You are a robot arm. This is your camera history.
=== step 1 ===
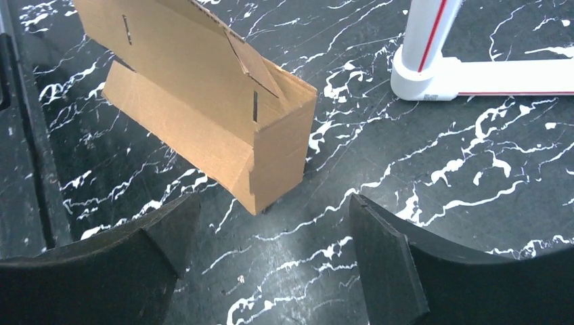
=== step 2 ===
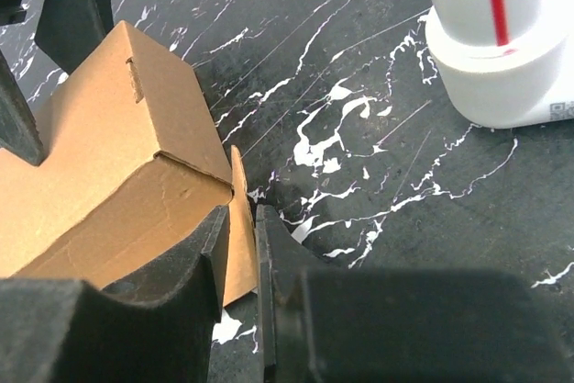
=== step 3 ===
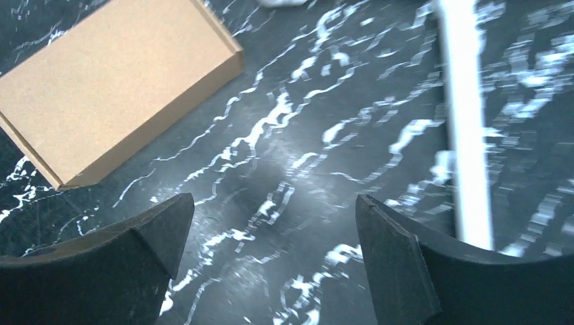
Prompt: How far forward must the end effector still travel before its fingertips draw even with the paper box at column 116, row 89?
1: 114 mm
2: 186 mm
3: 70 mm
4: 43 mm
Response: 1

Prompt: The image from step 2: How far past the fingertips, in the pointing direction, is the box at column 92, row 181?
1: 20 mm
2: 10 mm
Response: 1

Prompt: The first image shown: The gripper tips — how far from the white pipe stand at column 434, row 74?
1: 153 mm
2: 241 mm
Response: 1

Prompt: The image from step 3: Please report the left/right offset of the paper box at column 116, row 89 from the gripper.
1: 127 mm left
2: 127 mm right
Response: 1

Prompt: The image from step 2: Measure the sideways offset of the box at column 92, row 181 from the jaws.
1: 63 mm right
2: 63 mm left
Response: 2

